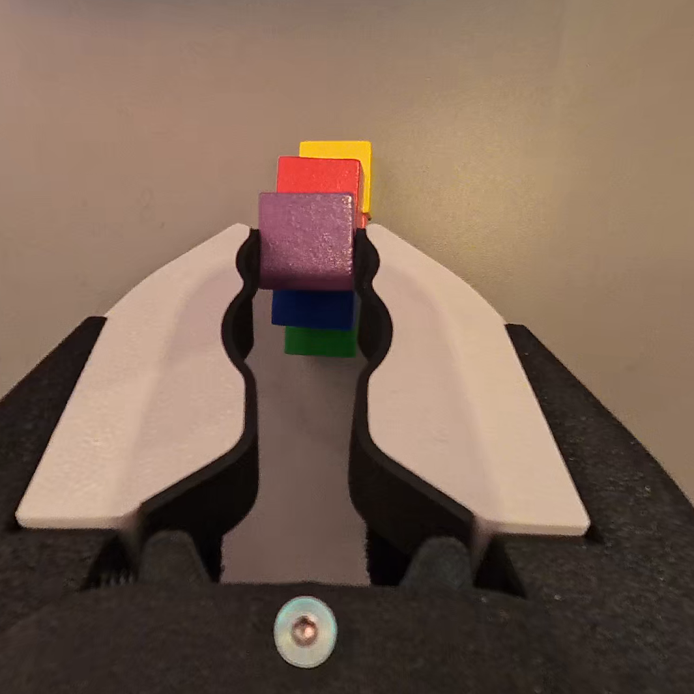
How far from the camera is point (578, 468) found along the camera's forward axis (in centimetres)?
7.6

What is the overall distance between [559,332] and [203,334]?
0.501 ft

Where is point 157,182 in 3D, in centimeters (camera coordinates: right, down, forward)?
(-8.0, -7.0, 20.6)

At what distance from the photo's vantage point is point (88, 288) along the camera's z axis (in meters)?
0.22

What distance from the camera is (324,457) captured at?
0.718 ft

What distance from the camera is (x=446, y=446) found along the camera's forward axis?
0.08 meters

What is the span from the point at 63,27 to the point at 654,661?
0.26 meters

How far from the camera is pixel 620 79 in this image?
0.609 ft

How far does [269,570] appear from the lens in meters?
0.23

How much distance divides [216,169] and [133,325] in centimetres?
13.3

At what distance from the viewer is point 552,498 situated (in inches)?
2.82

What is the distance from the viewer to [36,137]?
0.21 m

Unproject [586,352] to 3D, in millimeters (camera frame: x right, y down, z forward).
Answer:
(87, 0, 203)

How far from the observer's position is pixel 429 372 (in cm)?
8.7

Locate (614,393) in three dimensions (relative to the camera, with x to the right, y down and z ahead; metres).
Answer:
(0.096, 0.014, 0.205)
